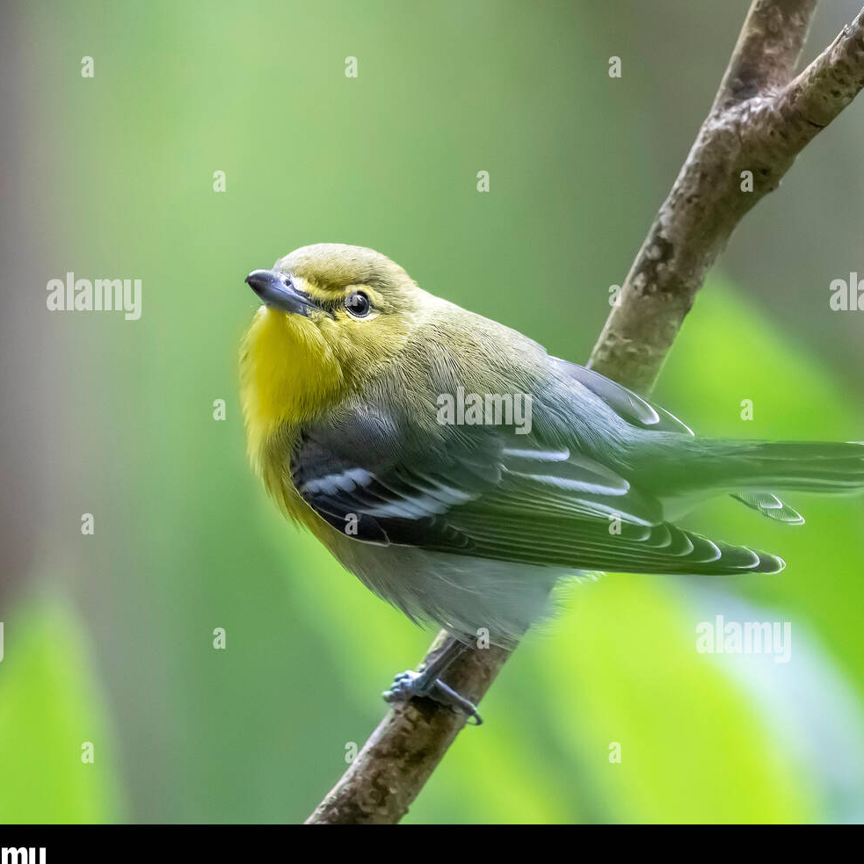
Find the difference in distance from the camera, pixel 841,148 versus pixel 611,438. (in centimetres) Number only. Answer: 5.3
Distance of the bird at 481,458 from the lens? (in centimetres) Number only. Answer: 19.8
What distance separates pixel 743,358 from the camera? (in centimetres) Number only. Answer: 18.2
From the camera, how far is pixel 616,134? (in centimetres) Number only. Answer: 25.7
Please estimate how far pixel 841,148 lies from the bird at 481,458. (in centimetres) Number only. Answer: 10.4
